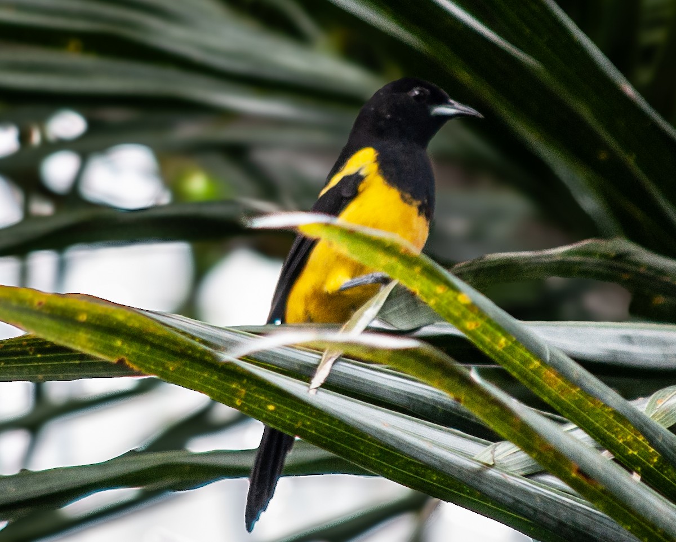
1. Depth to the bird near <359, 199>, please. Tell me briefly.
Around 468 mm.
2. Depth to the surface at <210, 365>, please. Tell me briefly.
Around 261 mm.
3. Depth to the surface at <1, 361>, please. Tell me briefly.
Around 279 mm.
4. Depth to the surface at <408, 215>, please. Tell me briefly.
Around 456 mm.
